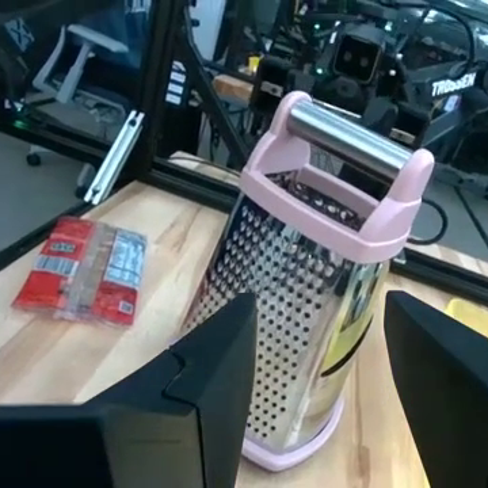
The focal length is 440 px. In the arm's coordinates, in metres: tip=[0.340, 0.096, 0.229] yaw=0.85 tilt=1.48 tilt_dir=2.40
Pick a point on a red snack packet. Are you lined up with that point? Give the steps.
Red snack packet: pixel (82, 285)
Spot straight below the gripper: below the picture
Offset right in the picture ≈ -0.162 m
Offset up in the picture ≈ 0.278 m
Picture right, in the arm's axes = (cos(yaw), sin(yaw)) = (cos(0.85), sin(0.85)) = (0.660, 0.751)
Picture up, in the arm's axes = (-sin(yaw), cos(yaw)) = (-0.751, 0.660)
Move = offset right × picture right + offset up × picture up = -0.162 × (0.660, 0.751) + 0.278 × (-0.751, 0.660) = (-0.316, 0.062) m
New position = tip + move = (0.340, 0.096) + (-0.316, 0.062) = (0.024, 0.158) m
Length of the move = √((-0.316)² + 0.062²) = 0.322 m
Lined up (within 0.02 m)? 0.322 ≥ 0.02, so no
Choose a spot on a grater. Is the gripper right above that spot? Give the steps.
Grater: pixel (313, 237)
Spot straight below the gripper: below the picture
Offset right in the picture ≈ 0.019 m
Offset up in the picture ≈ 0.155 m
Picture right, in the arm's axes = (cos(yaw), sin(yaw)) = (cos(0.85), sin(0.85)) = (0.660, 0.751)
Picture up, in the arm's axes = (-sin(yaw), cos(yaw)) = (-0.751, 0.660)
Move = offset right × picture right + offset up × picture up = 0.019 × (0.660, 0.751) + 0.155 × (-0.751, 0.660) = (-0.104, 0.117) m
New position = tip + move = (0.340, 0.096) + (-0.104, 0.117) = (0.236, 0.213) m
Length of the move = √((-0.104)² + 0.117²) = 0.157 m
Lined up (within 0.02 m)? 0.157 ≥ 0.02, so no
